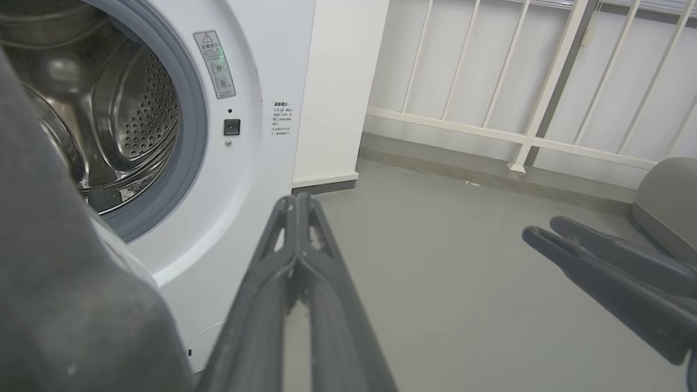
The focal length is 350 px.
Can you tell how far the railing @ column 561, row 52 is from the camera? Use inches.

Looks like 61.8 inches.

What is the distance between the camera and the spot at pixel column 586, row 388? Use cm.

Approximately 80.8 centimeters.

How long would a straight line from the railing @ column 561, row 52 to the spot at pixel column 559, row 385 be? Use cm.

Looks like 135.8 centimeters.

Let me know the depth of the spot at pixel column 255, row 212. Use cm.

About 51.7 centimeters from the camera.

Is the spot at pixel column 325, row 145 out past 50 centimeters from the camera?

yes

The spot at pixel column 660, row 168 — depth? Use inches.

64.7 inches, roughly.

